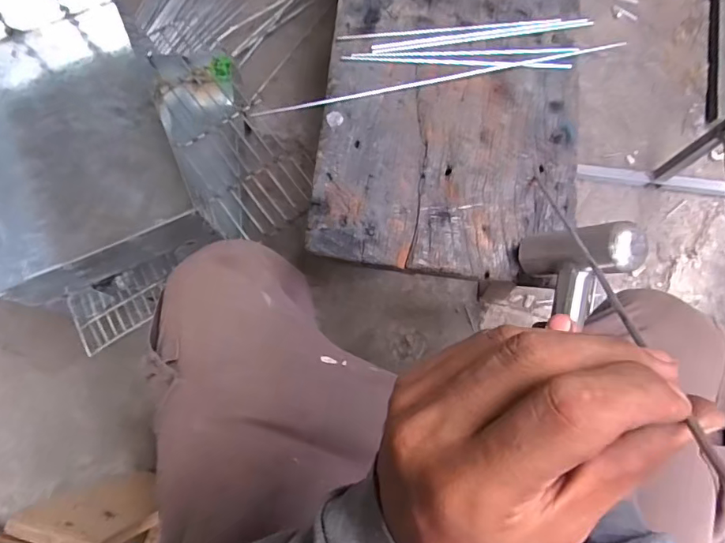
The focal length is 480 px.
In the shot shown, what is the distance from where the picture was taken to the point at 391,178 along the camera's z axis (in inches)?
17.72

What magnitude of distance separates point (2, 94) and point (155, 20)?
0.400m

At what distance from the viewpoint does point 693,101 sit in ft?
3.009

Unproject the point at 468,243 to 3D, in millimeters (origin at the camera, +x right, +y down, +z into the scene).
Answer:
(96, -25, 438)

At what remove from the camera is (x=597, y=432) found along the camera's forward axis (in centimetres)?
13.0

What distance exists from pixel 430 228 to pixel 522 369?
29.7cm

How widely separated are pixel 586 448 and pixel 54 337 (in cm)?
85.3

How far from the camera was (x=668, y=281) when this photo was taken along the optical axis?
0.840m

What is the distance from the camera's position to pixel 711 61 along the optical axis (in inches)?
35.85

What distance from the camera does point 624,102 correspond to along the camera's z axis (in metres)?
0.936

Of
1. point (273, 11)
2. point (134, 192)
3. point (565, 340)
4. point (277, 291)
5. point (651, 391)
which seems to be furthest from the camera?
point (273, 11)

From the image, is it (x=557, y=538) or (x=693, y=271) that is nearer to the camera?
(x=557, y=538)

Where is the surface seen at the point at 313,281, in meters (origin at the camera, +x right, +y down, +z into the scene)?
(-0.082, 0.016, 0.807)

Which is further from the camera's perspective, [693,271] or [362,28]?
[693,271]

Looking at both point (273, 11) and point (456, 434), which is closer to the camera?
point (456, 434)

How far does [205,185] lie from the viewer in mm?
683

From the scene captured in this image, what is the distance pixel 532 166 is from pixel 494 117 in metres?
0.060

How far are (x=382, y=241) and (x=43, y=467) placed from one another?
2.245 feet

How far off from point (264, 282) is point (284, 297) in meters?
0.023

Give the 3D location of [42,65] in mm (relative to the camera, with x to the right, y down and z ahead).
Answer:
(-430, -278, 650)

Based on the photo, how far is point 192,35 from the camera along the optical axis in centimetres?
89.7

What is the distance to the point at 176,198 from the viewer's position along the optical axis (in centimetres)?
58.4

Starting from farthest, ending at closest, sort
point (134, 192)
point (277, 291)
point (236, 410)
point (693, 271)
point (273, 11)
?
point (273, 11), point (693, 271), point (134, 192), point (277, 291), point (236, 410)
